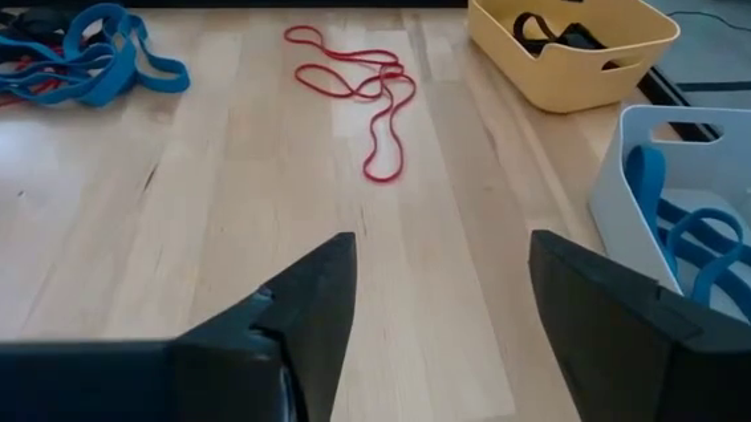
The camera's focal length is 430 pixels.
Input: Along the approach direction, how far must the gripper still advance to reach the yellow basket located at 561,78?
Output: 11.9 inches.
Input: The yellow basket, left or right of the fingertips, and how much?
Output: 5.4 inches right.
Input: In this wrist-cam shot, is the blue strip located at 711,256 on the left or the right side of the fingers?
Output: Right.
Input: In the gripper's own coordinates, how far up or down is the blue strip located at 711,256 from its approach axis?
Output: 3.9 inches down.
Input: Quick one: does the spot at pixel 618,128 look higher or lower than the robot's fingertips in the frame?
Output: Higher.
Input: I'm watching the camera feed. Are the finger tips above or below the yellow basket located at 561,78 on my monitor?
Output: Below.
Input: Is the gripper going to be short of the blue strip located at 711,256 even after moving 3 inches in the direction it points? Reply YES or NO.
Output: YES.
